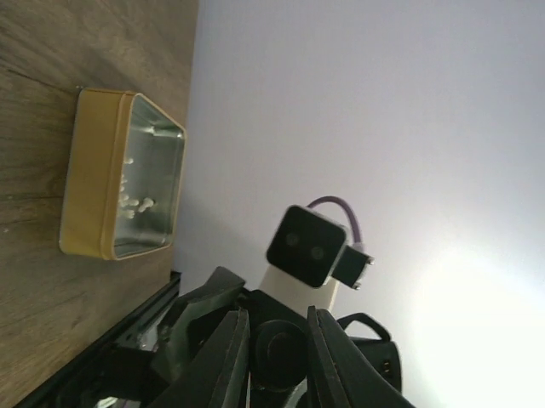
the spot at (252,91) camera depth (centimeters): 71.8
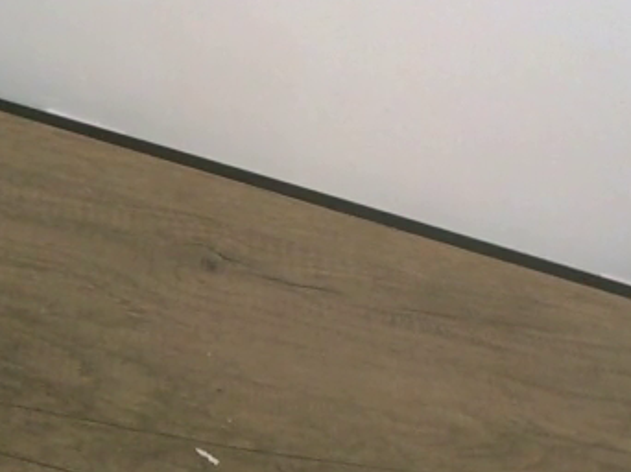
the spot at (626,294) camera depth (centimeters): 75.3
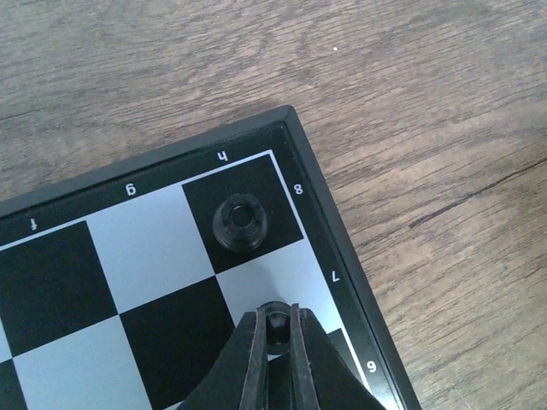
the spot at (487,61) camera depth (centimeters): 15.1
